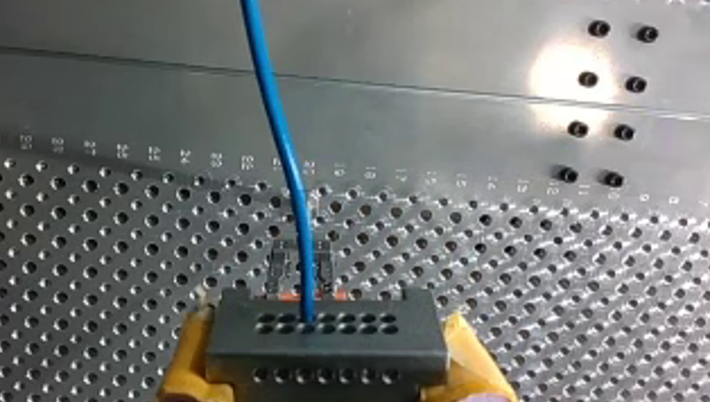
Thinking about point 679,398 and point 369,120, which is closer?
point 369,120

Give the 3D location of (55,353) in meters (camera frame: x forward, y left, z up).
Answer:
(0.461, 0.209, -0.106)

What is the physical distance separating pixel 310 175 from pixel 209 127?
0.07 meters

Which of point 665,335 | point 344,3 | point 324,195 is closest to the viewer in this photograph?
point 344,3

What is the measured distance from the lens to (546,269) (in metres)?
0.47

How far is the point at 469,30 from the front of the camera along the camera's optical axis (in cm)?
42.5

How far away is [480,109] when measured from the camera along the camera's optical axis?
1.437 ft

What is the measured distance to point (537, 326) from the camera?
0.48 metres

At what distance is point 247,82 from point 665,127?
266mm

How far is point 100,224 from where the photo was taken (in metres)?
0.44

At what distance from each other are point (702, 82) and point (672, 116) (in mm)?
26

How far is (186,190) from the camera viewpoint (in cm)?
44.4

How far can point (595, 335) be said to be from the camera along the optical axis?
1.586 feet

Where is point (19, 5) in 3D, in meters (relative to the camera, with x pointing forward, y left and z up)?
(0.404, 0.200, 0.116)

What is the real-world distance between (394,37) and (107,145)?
0.19 metres

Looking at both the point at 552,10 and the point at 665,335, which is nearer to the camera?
the point at 552,10

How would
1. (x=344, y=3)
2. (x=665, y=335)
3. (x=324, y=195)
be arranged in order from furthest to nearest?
1. (x=665, y=335)
2. (x=324, y=195)
3. (x=344, y=3)

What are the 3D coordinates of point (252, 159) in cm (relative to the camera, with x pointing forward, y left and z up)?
(43.6, 6.6, 2.7)

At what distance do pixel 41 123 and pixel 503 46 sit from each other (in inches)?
11.42

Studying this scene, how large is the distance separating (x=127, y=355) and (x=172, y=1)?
24.0 centimetres

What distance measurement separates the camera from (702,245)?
0.47 metres

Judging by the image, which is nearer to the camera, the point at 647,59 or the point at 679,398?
the point at 647,59

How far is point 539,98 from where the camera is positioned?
441 mm
